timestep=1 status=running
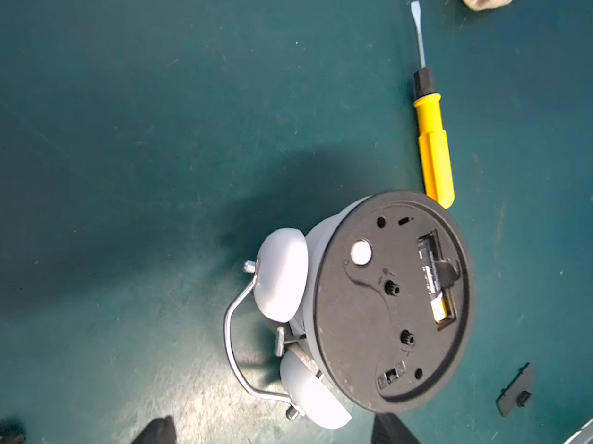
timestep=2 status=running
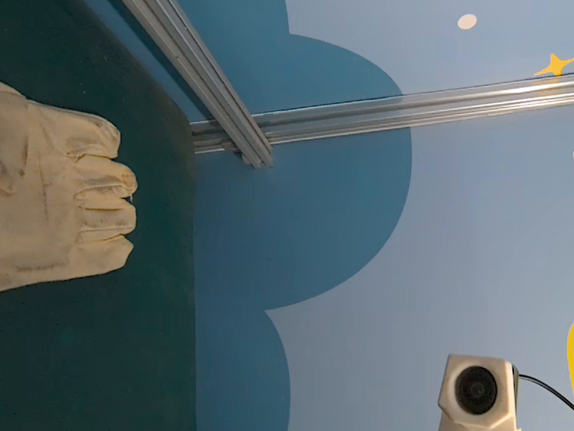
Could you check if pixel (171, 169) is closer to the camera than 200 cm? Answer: yes
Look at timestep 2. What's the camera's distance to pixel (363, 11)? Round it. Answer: Estimated at 52 cm.
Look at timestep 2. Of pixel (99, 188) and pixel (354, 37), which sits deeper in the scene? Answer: I think pixel (354, 37).
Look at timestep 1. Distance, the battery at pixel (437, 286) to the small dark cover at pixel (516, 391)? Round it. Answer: Somewhere around 20 cm.
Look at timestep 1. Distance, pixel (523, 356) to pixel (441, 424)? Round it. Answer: Close to 11 cm.
